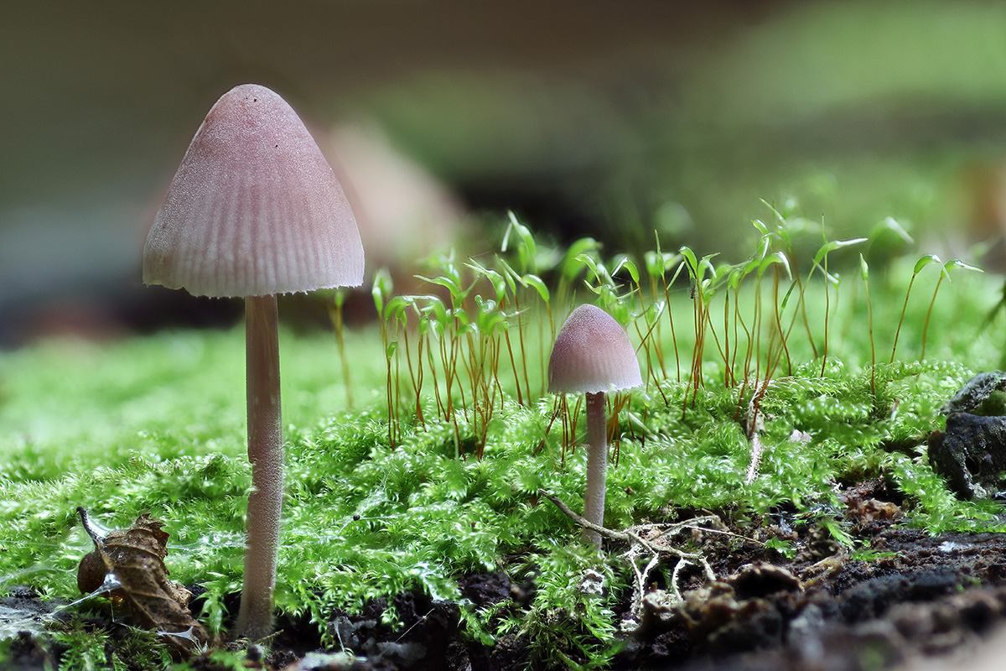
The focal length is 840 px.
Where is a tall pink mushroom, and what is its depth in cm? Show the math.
Position in the image: (256, 257)
Endpoints: (251, 87), (263, 635)
Size in the image = √((263 − 251)² + (635 − 87)²) = 548 px
Physical size ≈ 4.2 cm
Distance = focal length × physical size / size in the image = 840 × 4.2 / 548 = 6.4 cm
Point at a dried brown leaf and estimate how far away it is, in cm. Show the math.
Position in the image: (141, 579)
Endpoints: (80, 508), (199, 649)
Size in the image = √((199 − 80)² + (649 − 508)²) = 185 px
Physical size ≈ 1.5 cm
Distance = focal length × physical size / size in the image = 840 × 1.5 / 185 = 6.8 cm
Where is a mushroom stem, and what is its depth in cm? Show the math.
Position in the image: (261, 465)
Endpoints: (258, 637), (265, 296)
Size in the image = √((265 − 258)² + (637 − 296)²) = 341 px
Physical size ≈ 2.9 cm
Distance = focal length × physical size / size in the image = 840 × 2.9 / 341 = 7.1 cm
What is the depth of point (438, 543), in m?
0.080
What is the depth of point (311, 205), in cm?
6.6
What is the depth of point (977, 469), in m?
0.082
